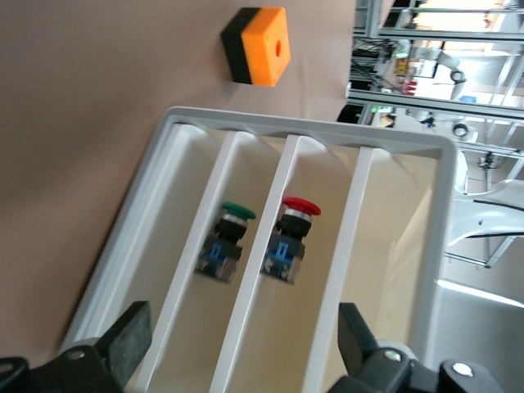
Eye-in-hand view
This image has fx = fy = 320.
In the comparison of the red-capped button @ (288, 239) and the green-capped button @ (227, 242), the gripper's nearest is the red-capped button.
